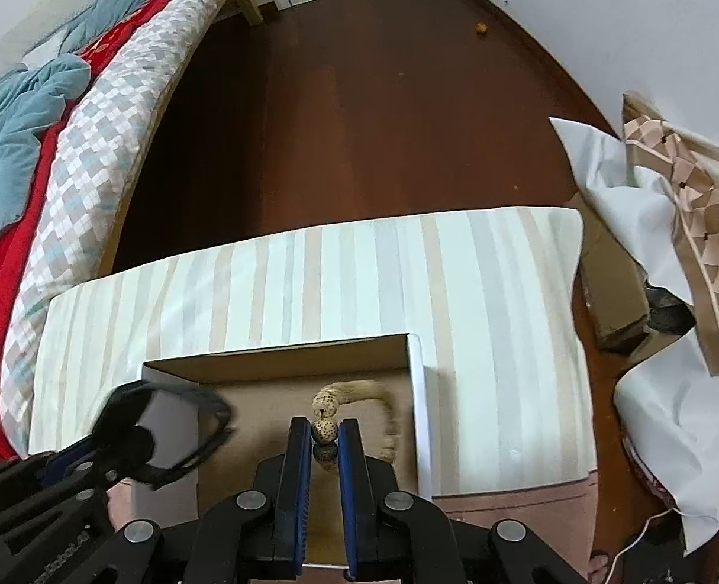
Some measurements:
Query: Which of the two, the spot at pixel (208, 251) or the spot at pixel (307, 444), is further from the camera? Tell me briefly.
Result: The spot at pixel (208, 251) lies farther out.
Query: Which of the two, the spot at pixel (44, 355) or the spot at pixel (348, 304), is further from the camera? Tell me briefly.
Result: The spot at pixel (44, 355) lies farther out.
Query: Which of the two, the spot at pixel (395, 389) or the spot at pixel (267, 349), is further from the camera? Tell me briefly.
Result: The spot at pixel (395, 389) lies farther out.
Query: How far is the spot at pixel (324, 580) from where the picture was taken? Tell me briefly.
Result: Estimated at 193 mm.
